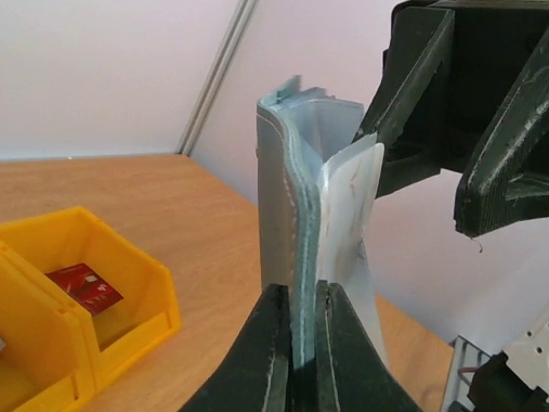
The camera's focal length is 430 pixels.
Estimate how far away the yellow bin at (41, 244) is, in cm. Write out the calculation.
Physical span ≈ 17.9 cm
Opposite edges: (45, 214), (149, 351)
Span in pixels = √((149 - 45)² + (351 - 214)²) = 172 px
Distance from the camera = focal length · physical span / span in pixels = 430 · 17.9 / 172 = 44.7 cm
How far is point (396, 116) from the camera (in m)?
0.126
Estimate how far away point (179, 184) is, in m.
0.856
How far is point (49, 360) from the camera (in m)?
0.350
